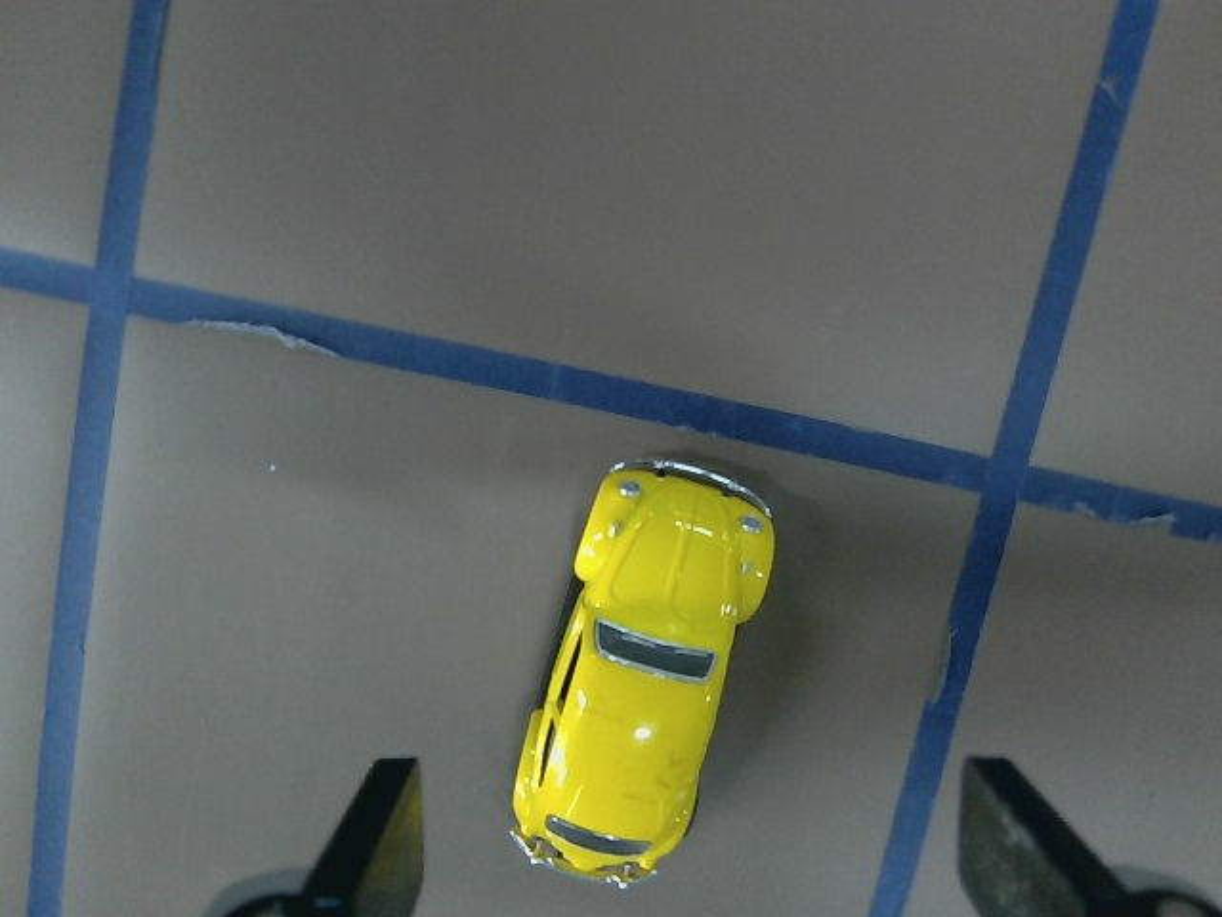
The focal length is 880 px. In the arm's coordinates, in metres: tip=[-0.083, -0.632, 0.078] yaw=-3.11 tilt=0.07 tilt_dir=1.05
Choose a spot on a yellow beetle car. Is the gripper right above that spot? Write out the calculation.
Yellow beetle car: pixel (673, 564)
Spot straight below the gripper: (676, 674)
Offset right in the picture ~ 0.000 m
Offset up in the picture ~ 0.025 m
Picture right, in the arm's axes = (cos(yaw), sin(yaw)) = (cos(-3.11), sin(-3.11)) = (-1.000, -0.032)
Picture up, in the arm's axes = (-sin(yaw), cos(yaw)) = (0.032, -1.000)
Move = offset right * picture right + offset up * picture up = 0.000 * (-1.000, -0.032) + 0.025 * (0.032, -1.000) = (0.001, -0.025) m
Goal = tip + move = (-0.083, -0.632) + (0.001, -0.025) = (-0.082, -0.657) m
Length of the move = sqrt(0.001**2 + (-0.025)**2) = 0.025 m
Lined up (within 0.02 m)? 0.025 >= 0.02, so no
